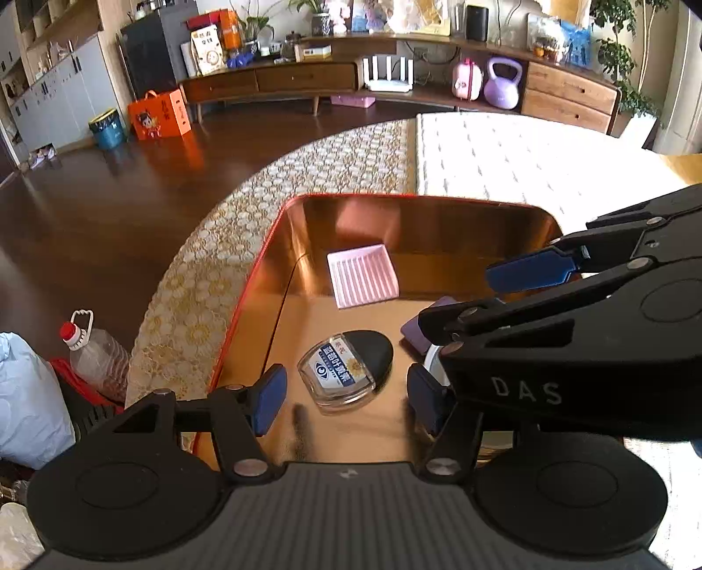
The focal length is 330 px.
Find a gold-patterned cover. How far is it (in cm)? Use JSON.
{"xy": [307, 176], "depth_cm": 35.0}
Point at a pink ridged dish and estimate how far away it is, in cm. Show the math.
Pixel: (362, 276)
Opposite edges: (331, 282), (394, 269)
Size in the image = √((394 - 331)² + (282 - 269)²) = 64 px
Real size ≈ 4.5 cm
Depth = focal length · real size / size in the image = 330 · 4.5 / 64 = 23.2 cm
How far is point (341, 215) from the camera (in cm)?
22.0
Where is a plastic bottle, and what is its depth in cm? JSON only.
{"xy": [94, 351], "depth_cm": 57.1}
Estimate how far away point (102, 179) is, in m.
1.572
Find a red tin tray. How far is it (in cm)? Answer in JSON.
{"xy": [248, 293], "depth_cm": 16.4}
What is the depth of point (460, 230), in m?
0.217
